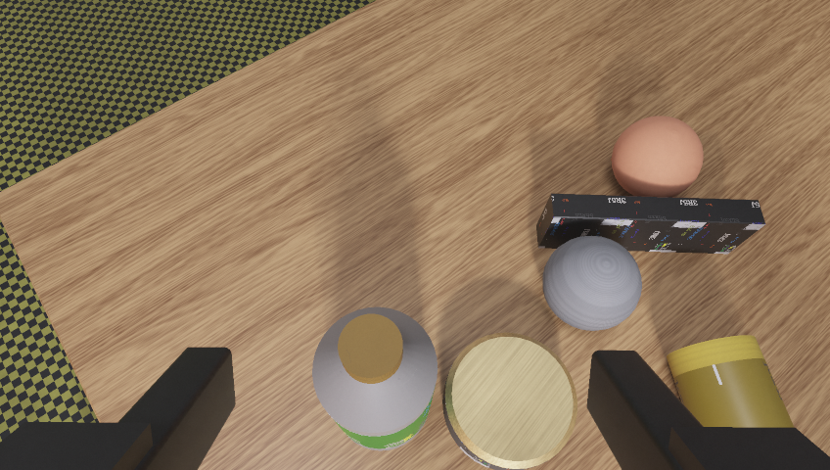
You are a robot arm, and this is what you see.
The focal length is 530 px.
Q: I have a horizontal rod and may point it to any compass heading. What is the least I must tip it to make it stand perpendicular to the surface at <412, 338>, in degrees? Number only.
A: 36
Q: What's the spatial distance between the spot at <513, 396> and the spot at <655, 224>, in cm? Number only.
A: 16.3
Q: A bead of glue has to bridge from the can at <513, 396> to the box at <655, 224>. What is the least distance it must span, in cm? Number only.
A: 8.4
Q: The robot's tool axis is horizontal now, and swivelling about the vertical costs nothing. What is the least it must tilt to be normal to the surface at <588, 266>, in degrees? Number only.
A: 69
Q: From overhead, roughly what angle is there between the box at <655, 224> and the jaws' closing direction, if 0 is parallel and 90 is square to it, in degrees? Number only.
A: 1
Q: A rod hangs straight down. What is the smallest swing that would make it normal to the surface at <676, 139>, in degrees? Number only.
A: 10
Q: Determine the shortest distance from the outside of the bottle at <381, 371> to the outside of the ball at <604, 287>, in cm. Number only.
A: 9.7
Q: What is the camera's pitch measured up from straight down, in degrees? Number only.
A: 27
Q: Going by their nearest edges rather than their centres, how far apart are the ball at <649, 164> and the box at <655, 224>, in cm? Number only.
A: 1.3
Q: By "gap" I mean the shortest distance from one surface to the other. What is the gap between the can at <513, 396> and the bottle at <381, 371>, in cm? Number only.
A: 0.8
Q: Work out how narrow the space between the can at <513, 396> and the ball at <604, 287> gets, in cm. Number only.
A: 2.4
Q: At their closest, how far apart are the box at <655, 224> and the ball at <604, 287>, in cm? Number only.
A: 0.9
